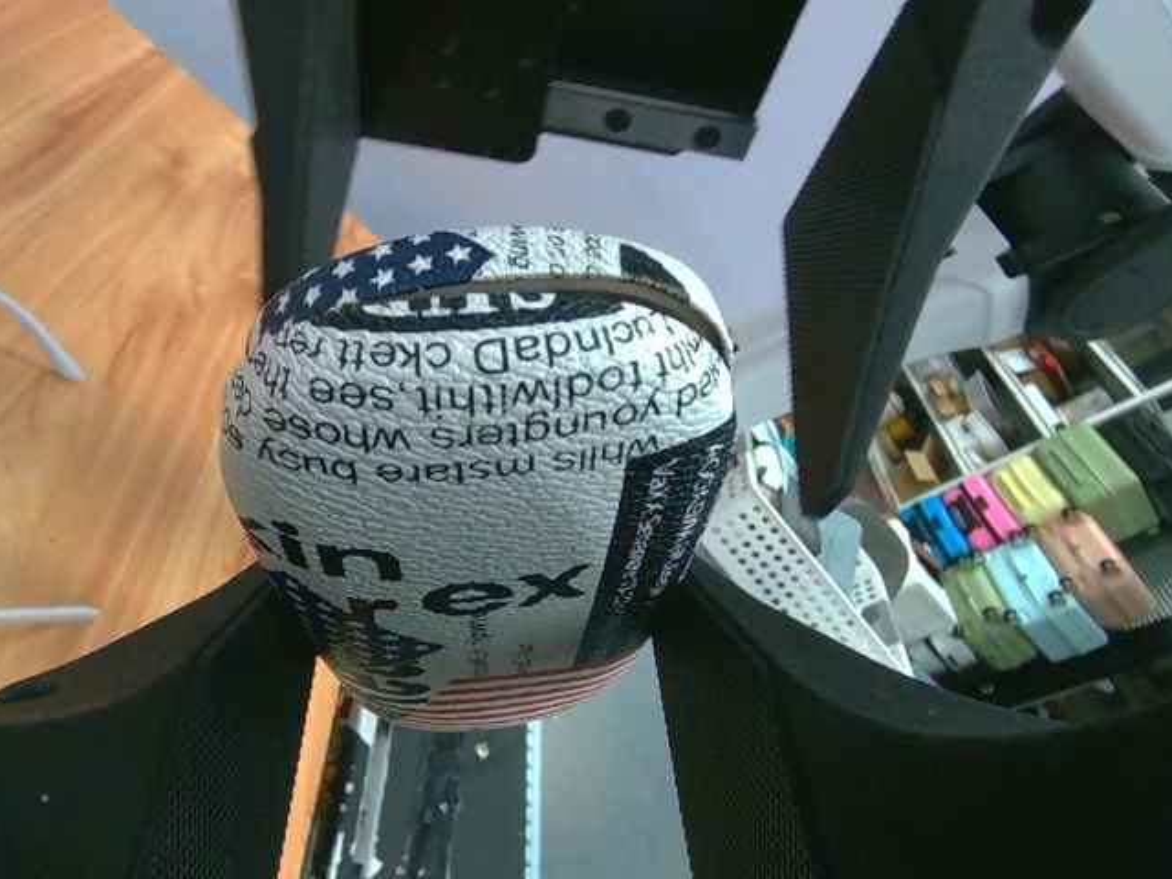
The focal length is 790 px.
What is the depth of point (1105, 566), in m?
3.396
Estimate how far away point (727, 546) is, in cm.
82.1
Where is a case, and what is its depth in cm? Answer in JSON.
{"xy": [1092, 566], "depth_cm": 341.8}
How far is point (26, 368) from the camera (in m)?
0.348
